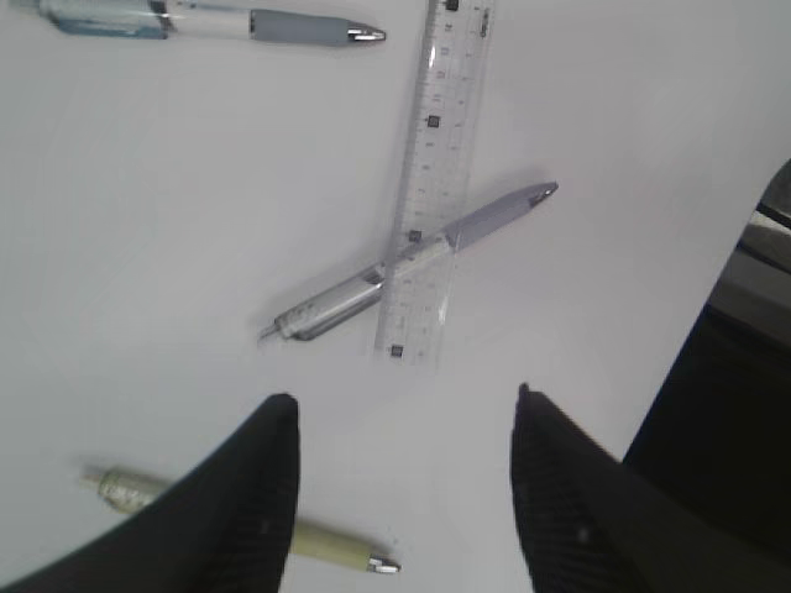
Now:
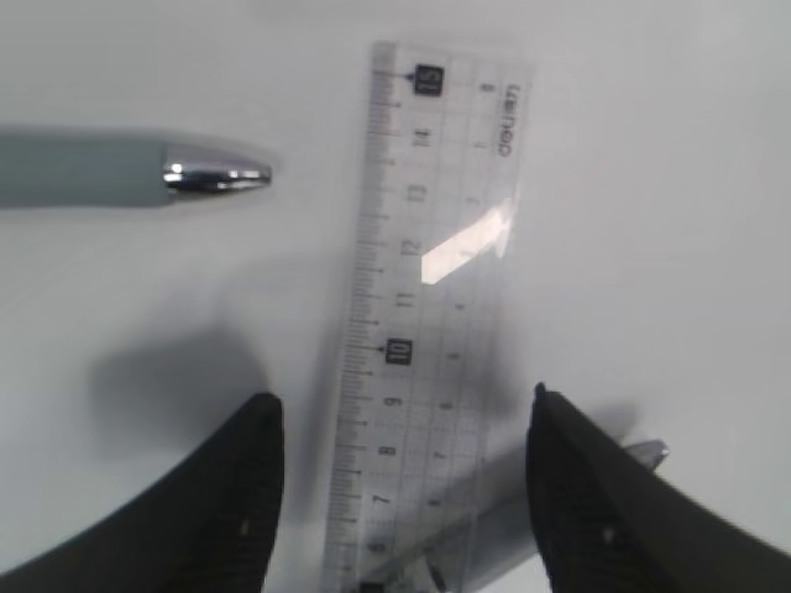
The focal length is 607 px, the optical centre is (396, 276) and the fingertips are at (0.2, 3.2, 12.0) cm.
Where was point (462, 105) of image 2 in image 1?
[466, 15]
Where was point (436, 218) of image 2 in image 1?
[453, 62]
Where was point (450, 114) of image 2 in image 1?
[461, 18]
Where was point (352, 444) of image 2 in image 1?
[410, 162]
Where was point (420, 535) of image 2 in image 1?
[439, 208]
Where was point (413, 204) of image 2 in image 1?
[443, 56]
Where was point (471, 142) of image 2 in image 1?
[469, 30]
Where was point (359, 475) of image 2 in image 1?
[413, 177]
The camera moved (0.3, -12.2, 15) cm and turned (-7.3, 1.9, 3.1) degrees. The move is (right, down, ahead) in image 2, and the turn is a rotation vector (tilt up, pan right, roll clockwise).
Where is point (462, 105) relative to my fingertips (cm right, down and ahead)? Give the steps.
Match in image 1: (466, 15)
Lens distortion: small
Corrected for the turn = (466, 15) rotated by (7.3, -1.9, -3.1) degrees = (432, -85)
Parallax in y = -85 - 105 = -190 px
Pixels from centre = -85 - 276 = -361 px
Depth = (focal length · move down - pixels from centre · move ahead) / parallax = (607 · (-12.2) - (-361) · 15) / (-190) = (-7405.4 - (-5415)) / (-190) = -1990.4 / (-190) = 10.5 cm
Right of the camera = (x - centre x) · depth / focal length = (462 - 396) · 10.5 / 607 = 1.1 cm
Down from the camera = (y - centre y) · depth / focal length = (105 - 276) · 10.5 / 607 = -3.0 cm
Offset = (right, down, depth) - fingertips = (1.1, -3.0, 10.5) - (0.2, 3.2, 12.0) = (0.9, -6.2, -1.5) cm
If I closed now, would that point be between the fingertips? no
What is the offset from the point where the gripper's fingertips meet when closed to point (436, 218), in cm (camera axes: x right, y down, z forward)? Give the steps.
Match in image 1: (453, 62)
Lens distortion: small
Corrected for the turn = (453, 62) rotated by (7.3, -1.9, -3.1) degrees = (421, -31)
Parallax in y = -31 - 218 = -249 px
Pixels from centre = -31 - 276 = -307 px
Depth = (focal length · move down - pixels from centre · move ahead) / parallax = (607 · (-12.2) - (-307) · 15) / (-249) = (-7405.4 - (-4605)) / (-249) = -2800.4 / (-249) = 11.2 cm
Right of the camera = (x - centre x) · depth / focal length = (436 - 396) · 11.2 / 607 = 0.7 cm
Down from the camera = (y - centre y) · depth / focal length = (218 - 276) · 11.2 / 607 = -1.1 cm
Offset = (right, down, depth) - fingertips = (0.7, -1.1, 11.2) - (0.2, 3.2, 12.0) = (0.5, -4.3, -0.8) cm
If I closed now, would that point be between the fingertips? no
